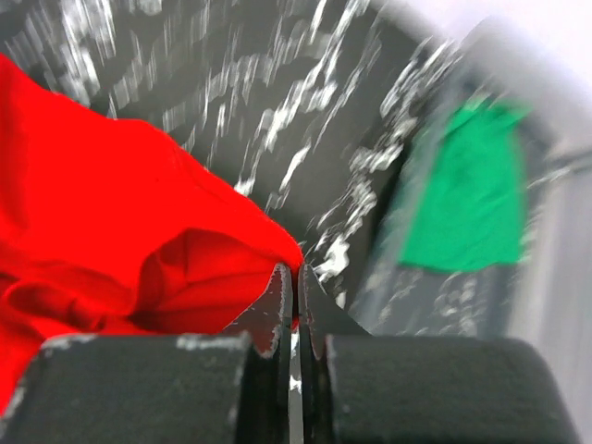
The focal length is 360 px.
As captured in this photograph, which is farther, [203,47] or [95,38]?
[203,47]

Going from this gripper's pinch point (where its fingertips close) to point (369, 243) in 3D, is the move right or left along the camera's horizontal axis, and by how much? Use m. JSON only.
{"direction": "right", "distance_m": 0.081}

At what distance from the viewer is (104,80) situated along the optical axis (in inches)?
13.42

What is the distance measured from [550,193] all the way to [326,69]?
1.253ft

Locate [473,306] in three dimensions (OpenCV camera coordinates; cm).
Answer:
(21.6, 10.1, 44.9)

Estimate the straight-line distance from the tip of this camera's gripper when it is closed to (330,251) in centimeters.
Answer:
24.7

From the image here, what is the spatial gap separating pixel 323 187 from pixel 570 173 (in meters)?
0.42

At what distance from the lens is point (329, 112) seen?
0.42 meters

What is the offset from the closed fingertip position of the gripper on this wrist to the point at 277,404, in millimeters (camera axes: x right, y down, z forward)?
(-2, 10, -89)

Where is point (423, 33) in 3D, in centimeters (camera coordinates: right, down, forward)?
(17.0, -26.5, 49.4)

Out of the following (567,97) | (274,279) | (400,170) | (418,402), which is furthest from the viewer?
(567,97)

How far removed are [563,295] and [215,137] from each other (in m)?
0.49

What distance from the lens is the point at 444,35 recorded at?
0.50 m

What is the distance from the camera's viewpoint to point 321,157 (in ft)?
1.34

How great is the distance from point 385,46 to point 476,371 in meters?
0.51

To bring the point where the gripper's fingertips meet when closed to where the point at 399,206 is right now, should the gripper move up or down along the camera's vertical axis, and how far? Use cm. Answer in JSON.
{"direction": "up", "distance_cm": 4.1}

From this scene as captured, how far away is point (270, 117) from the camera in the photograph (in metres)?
0.39

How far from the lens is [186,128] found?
1.182 feet

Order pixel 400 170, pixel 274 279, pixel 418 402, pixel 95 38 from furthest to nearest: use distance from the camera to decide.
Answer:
pixel 400 170
pixel 95 38
pixel 274 279
pixel 418 402

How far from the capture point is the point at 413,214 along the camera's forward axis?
0.40 metres

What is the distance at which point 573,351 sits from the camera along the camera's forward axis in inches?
17.65

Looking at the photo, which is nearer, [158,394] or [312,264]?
[158,394]

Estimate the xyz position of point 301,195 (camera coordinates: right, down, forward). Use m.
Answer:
(0.002, -0.033, 0.392)

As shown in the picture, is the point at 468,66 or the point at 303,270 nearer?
the point at 303,270

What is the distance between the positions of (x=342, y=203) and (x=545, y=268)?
12.54 inches

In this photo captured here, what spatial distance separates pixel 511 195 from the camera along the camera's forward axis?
1.389ft

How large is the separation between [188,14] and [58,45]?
129 millimetres
